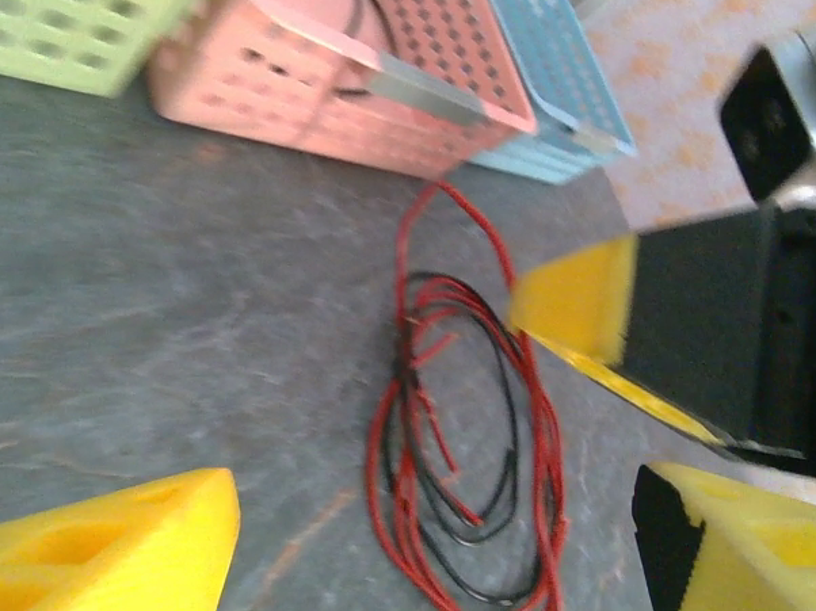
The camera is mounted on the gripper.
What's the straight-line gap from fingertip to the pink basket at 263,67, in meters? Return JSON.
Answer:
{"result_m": 0.188}
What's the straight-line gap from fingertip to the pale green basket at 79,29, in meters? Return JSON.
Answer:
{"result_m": 0.195}
